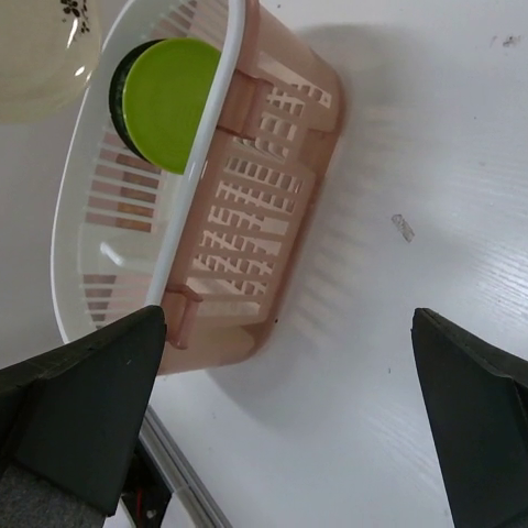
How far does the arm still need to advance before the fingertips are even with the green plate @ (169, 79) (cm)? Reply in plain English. The remaining forward travel before the fingers are even with the green plate @ (169, 79) is 37.9 centimeters.
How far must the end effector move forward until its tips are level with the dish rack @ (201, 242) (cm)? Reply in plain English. The dish rack lies ahead of the gripper tips, along the gripper axis, by 16.1 centimeters.
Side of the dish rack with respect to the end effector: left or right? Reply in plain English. For alignment with the dish rack, the direction of travel is left.
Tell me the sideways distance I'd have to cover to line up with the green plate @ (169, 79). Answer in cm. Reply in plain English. Lining my fingers up with the green plate @ (169, 79) takes a sideways move of 14.5 centimeters to the left.
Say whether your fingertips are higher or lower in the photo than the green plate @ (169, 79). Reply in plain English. The fingertips are lower in the photo.
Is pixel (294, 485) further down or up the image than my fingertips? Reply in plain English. In the image, pixel (294, 485) appears further down.
